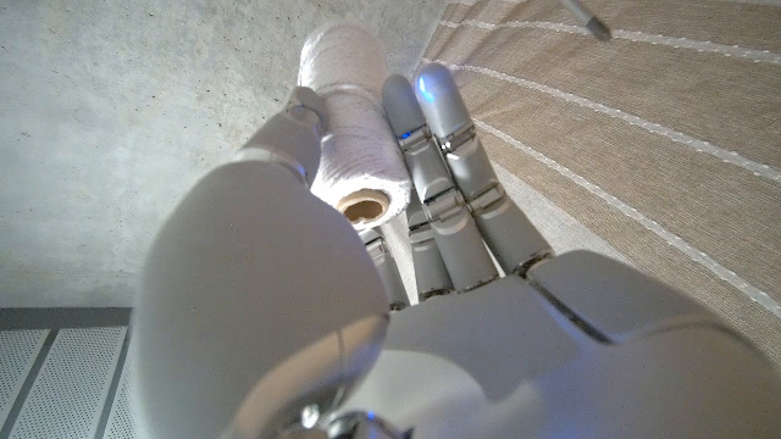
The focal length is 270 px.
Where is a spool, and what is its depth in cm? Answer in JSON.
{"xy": [354, 134], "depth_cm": 11.5}
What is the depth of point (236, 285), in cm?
4.9
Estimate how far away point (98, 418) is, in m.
0.868
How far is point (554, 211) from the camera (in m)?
0.507
